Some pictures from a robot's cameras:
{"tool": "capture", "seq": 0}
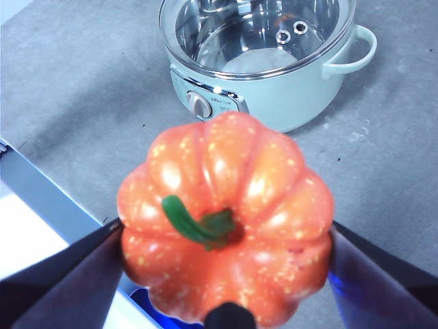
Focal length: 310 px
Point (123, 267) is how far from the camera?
about 10.0 cm
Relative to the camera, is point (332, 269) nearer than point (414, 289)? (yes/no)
no
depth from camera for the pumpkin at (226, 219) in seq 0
about 9.1 cm
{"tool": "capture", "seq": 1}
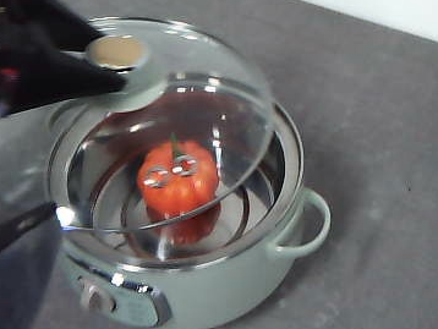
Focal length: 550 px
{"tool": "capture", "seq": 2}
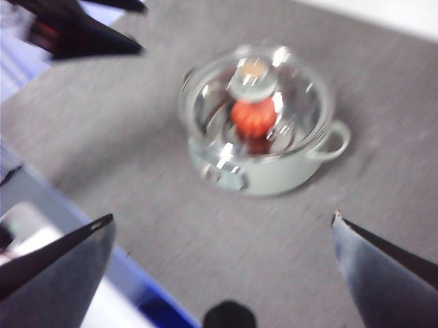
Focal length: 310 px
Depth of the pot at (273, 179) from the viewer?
about 47.1 cm
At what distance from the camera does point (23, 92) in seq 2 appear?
about 77.1 cm
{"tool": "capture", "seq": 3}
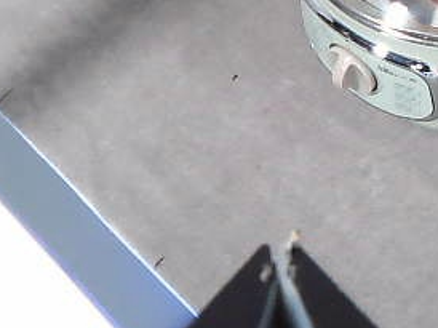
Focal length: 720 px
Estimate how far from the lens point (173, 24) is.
about 62.1 cm
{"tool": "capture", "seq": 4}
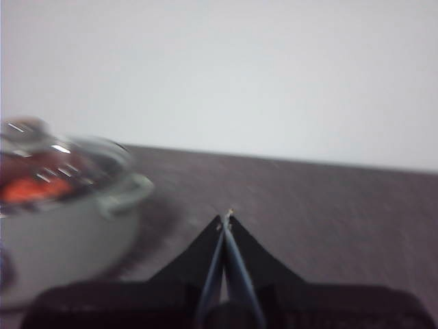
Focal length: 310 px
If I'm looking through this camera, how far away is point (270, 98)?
about 76.3 cm
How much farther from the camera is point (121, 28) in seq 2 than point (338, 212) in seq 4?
30.3 cm
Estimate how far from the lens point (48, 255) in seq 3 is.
about 57.1 cm
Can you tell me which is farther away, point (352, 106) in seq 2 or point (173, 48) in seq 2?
point (173, 48) in seq 2
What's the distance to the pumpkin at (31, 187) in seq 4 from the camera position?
about 39.2 cm
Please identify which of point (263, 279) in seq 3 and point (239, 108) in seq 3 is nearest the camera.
point (263, 279) in seq 3
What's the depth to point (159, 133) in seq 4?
about 86.2 cm
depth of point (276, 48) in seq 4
about 71.1 cm
